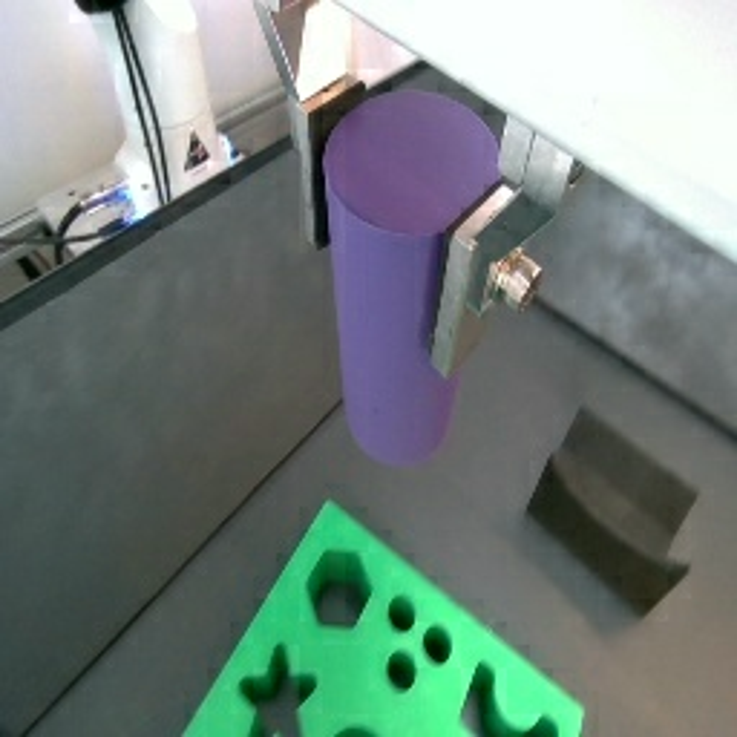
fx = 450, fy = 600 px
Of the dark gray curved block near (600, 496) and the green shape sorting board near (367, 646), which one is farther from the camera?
I think the dark gray curved block.
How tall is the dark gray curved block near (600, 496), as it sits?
It's 64mm tall.
